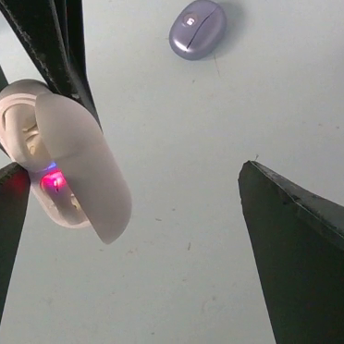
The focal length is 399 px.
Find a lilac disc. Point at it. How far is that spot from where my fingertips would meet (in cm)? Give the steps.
Where the fingertips would meet: at (134, 169), depth ≈ 14.9 cm
Lilac disc: at (197, 30), depth ≈ 38.8 cm
Ahead = object depth - fingertip depth = 38.8 - 14.9 = 23.9 cm
Right of the fingertips ≈ 6.1 cm
Down from the fingertips ≈ -10.9 cm
Straight-line distance = √(ahead² + right² + down²) = √(23.9² + 6.1² + (-10.9)²) = 27.0 cm
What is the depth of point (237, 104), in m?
0.392
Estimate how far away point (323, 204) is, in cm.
10.0
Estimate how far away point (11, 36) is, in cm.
45.0
